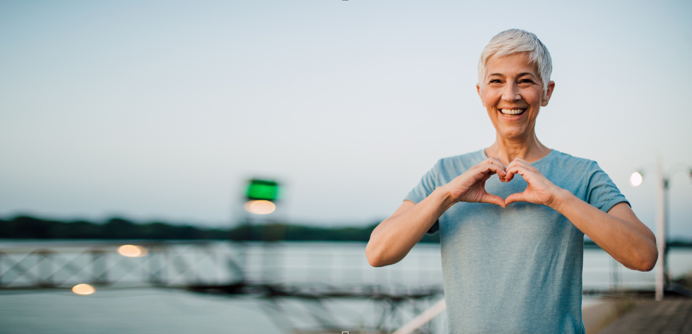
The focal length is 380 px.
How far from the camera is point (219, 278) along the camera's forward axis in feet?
34.8

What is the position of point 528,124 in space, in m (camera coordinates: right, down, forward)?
(0.53, -0.12, 1.10)

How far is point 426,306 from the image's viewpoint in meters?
12.9

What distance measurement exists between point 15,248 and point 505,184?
10.7 m

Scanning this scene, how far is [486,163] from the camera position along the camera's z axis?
100 cm

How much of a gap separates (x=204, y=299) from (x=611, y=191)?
456 inches

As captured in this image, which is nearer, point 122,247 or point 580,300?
point 580,300

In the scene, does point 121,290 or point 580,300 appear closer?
point 580,300

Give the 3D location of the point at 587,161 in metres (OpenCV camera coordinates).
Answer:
(0.70, -0.02, 1.10)

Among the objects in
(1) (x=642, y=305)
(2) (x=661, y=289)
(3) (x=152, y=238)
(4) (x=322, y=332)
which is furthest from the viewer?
(3) (x=152, y=238)

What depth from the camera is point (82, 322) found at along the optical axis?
1452 cm

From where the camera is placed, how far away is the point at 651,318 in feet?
21.9

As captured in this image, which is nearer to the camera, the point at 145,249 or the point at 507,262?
the point at 507,262

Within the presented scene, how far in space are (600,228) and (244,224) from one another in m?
9.59

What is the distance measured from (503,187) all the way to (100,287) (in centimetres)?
1145

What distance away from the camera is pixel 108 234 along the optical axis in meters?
37.9

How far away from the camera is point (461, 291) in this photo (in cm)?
107

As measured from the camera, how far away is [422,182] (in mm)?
1224

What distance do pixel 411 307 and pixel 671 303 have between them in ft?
22.5

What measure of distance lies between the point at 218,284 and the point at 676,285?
12.4 meters

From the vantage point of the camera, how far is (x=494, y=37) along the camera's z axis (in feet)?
3.58

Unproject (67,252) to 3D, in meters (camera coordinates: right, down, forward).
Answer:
(-6.92, 2.12, 9.47)

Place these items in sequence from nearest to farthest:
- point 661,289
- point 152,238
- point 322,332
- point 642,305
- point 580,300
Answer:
point 580,300, point 642,305, point 661,289, point 322,332, point 152,238
